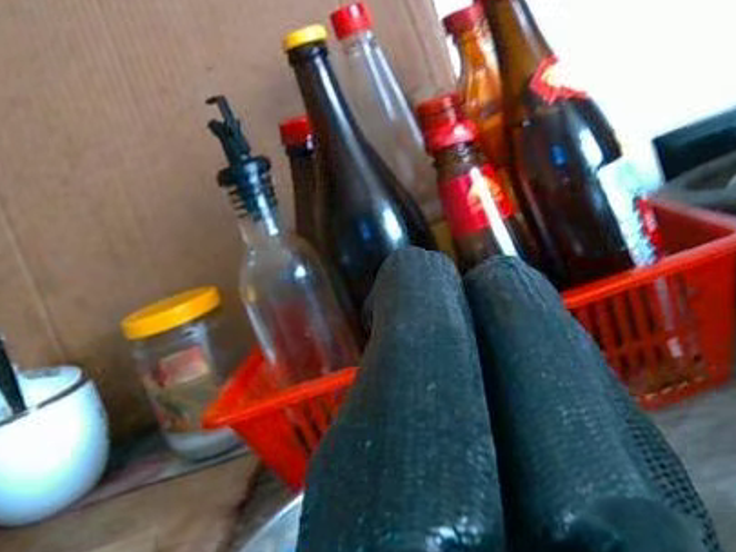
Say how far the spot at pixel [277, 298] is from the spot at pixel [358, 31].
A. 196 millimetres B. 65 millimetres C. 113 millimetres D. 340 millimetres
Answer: A
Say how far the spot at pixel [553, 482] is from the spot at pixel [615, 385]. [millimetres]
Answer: 14 millimetres
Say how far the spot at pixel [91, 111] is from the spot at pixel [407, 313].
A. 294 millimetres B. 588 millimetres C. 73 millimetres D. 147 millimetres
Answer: B
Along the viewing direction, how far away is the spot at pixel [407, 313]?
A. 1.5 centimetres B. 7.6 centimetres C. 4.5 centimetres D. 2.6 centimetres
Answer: B
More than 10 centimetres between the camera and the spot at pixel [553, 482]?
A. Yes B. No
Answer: B
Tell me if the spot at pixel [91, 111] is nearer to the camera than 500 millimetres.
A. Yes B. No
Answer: B
